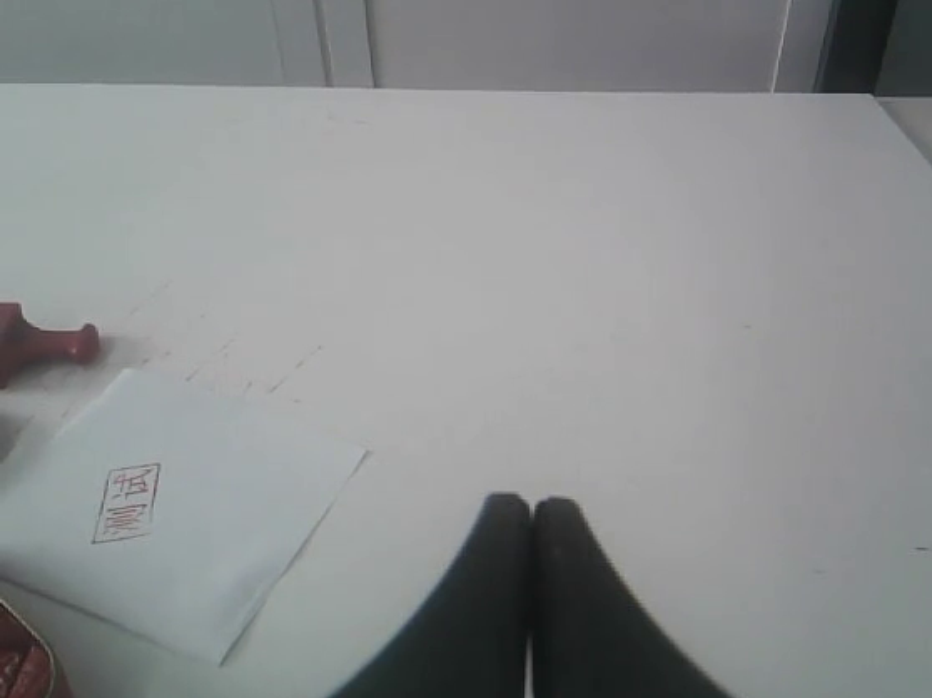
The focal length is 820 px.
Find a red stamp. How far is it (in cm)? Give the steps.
Position in the image: (124, 520)
Edges: (102, 499), (152, 507)
Apparent span = sqrt((152 - 102)^2 + (507 - 499)^2) = 51 px
Actual span ≈ 2.2 cm
Depth = focal length * actual span / apparent span = 820 * 2.2 / 51 = 35.4 cm
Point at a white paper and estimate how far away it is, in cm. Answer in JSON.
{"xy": [164, 511], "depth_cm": 33.3}
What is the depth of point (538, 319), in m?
0.430
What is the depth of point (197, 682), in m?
0.274
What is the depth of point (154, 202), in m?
0.543
